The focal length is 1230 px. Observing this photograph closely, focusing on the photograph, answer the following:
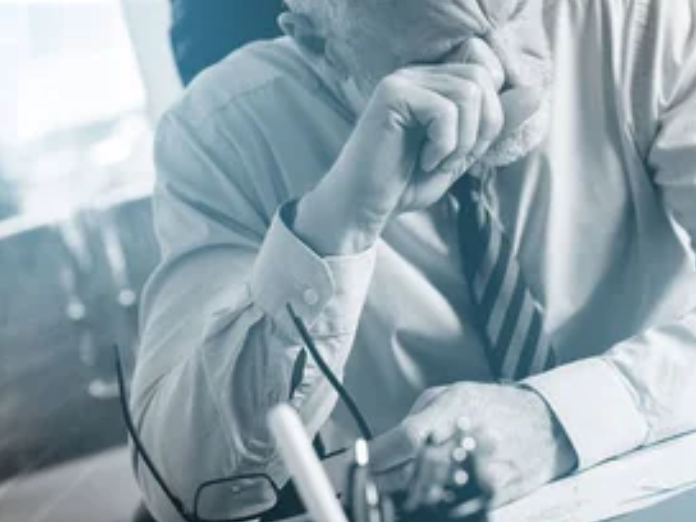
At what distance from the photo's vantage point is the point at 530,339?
111 cm

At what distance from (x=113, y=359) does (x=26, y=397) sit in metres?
0.09

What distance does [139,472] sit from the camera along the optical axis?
1129 mm

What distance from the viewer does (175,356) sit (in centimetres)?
112

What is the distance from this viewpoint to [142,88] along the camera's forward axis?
1.20 metres

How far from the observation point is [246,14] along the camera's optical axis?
117 centimetres

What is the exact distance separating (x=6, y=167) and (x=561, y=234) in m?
0.54

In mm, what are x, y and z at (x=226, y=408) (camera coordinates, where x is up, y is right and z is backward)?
(-129, -106, -1087)

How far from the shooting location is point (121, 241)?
118 cm

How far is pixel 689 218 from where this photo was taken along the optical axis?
3.71ft

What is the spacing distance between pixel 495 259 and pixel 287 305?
201 millimetres

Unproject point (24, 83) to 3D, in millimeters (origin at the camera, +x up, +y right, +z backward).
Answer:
(170, -309, -1221)

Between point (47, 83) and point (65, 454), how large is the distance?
0.36m

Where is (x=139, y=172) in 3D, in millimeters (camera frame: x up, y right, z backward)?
(83, -195, -1186)

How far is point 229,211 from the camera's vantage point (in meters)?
1.14

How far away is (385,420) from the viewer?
1089 millimetres

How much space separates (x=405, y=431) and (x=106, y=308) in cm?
31

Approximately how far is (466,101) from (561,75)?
130mm
